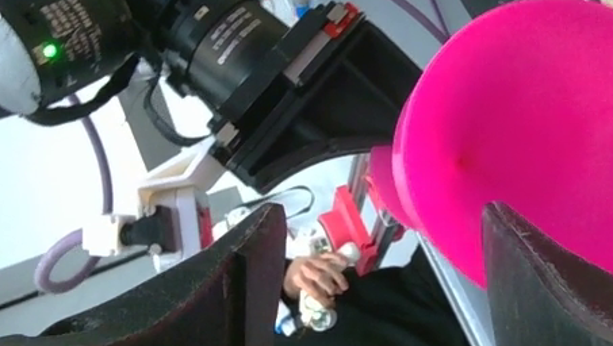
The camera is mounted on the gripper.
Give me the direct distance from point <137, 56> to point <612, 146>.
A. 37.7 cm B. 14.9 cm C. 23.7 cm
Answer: C
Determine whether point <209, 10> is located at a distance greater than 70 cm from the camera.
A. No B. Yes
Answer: A
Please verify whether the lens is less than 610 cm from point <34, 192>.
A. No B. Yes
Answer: B
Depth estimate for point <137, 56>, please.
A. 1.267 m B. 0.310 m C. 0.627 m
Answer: B
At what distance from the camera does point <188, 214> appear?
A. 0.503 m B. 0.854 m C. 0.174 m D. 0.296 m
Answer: D
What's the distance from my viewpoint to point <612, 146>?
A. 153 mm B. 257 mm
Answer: A
